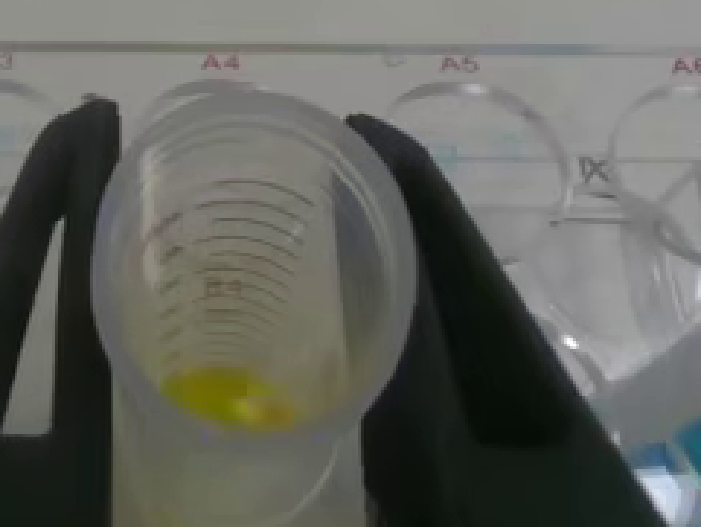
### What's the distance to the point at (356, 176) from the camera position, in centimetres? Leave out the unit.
10.1

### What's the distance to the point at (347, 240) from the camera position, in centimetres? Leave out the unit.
10.4

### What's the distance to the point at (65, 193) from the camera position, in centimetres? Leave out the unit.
10.4

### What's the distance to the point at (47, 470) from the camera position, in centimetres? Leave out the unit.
7.5

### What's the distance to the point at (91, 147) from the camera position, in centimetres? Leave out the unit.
10.9

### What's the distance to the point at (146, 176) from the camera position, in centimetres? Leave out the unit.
9.8

